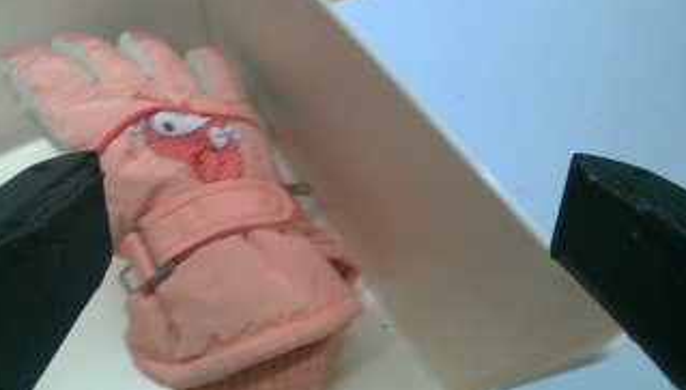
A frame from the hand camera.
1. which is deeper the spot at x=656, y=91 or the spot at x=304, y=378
the spot at x=656, y=91
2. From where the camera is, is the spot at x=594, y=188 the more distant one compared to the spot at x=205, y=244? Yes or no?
no
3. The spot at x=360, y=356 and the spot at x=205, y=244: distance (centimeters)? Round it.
approximately 12 centimetres
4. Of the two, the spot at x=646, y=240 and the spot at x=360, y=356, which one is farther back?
the spot at x=360, y=356
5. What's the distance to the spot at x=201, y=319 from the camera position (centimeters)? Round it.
approximately 16 centimetres
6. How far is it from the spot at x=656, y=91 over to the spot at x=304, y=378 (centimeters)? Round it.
approximately 35 centimetres
